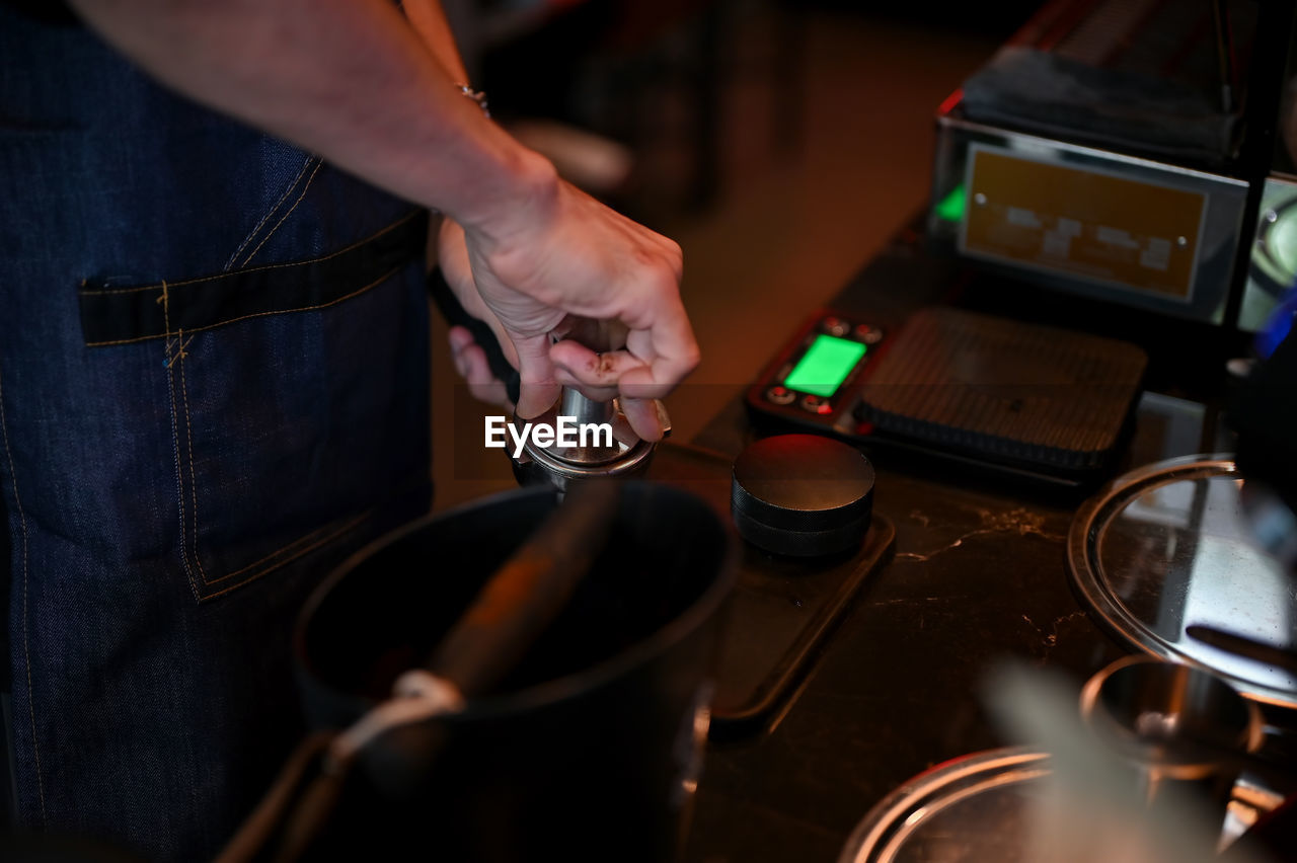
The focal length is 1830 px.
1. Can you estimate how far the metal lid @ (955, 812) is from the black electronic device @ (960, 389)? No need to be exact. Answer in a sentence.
distance from the black electronic device @ (960, 389) to the metal lid @ (955, 812) is roughly 25 centimeters
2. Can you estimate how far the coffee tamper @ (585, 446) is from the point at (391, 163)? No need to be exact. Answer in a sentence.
distance from the point at (391, 163) to the coffee tamper @ (585, 446) is roughly 16 centimeters
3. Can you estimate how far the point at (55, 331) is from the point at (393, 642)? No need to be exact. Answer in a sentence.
distance from the point at (393, 642) to the point at (55, 331) is roughly 27 centimeters
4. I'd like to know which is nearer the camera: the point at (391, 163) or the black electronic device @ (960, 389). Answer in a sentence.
Looking at the point at (391, 163) and the black electronic device @ (960, 389), what sits nearer the lens is the point at (391, 163).
